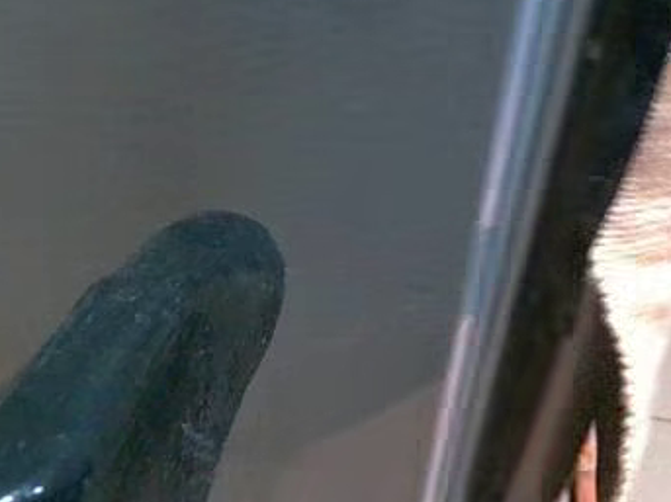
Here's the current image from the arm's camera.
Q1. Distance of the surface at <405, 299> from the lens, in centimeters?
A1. The camera is 17.6 cm from the surface at <405, 299>.

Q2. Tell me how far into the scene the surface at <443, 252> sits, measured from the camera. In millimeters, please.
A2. Approximately 165 mm.

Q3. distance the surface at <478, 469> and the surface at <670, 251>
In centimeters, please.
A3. Roughly 9.0 cm in a straight line.

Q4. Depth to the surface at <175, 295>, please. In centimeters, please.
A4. Depth: 7.7 cm.

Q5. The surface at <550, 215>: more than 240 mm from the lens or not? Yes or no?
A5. No

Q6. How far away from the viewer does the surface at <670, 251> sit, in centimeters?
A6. The camera is 15.6 cm from the surface at <670, 251>.

